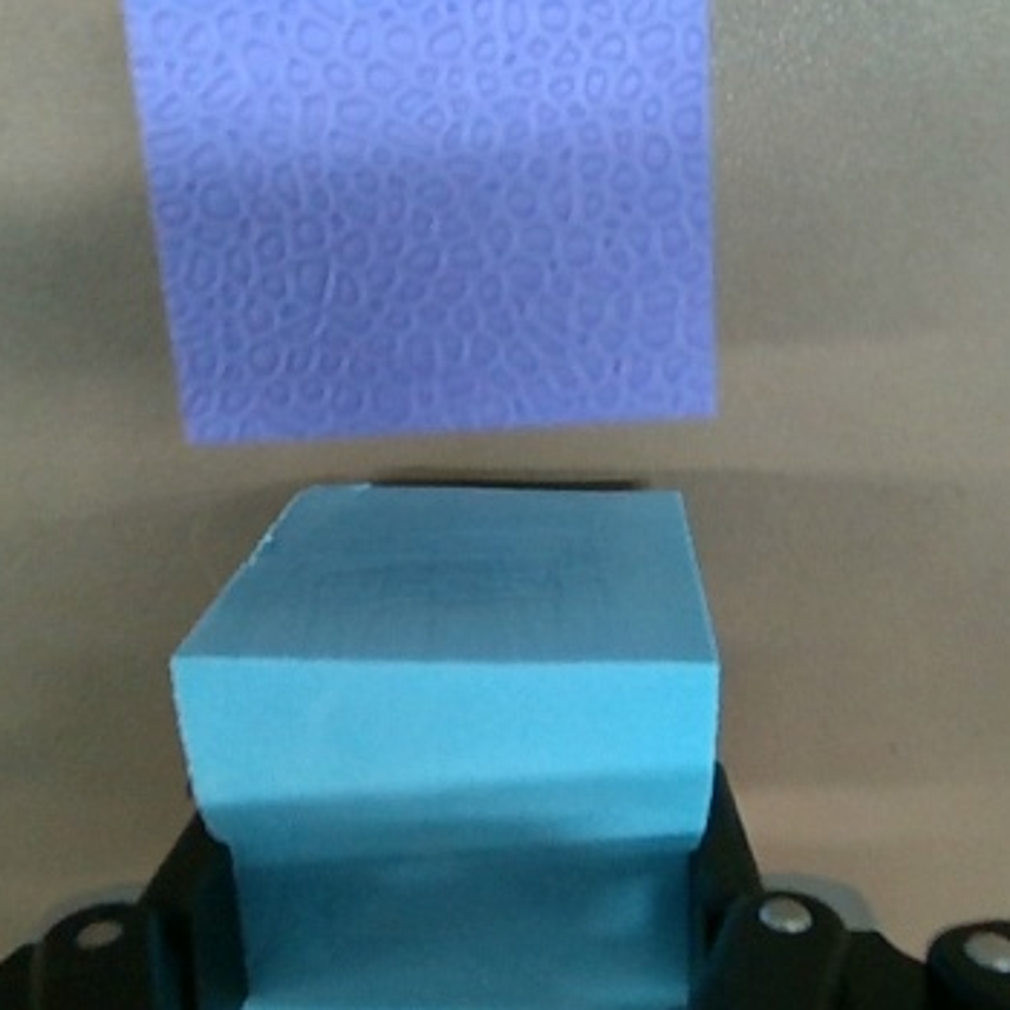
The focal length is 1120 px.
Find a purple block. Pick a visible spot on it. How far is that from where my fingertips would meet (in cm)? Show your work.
Where the fingertips would meet: pixel (473, 823), depth ≈ 16.4 cm
Purple block: pixel (419, 139), depth ≈ 16.6 cm
Ahead = object depth - fingertip depth = 16.6 - 16.4 = 0.2 cm
Right of the fingertips ≈ -0.8 cm
Down from the fingertips ≈ -10.1 cm
Total distance = sqrt(ahead^2 + right^2 + down^2) = sqrt(0.2^2 + (-0.8)^2 + (-10.1)^2) = 10.1 cm
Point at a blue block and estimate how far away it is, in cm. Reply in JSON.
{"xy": [454, 800], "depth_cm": 13.2}
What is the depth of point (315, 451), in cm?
18.2
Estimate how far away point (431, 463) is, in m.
0.18
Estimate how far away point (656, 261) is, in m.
0.17
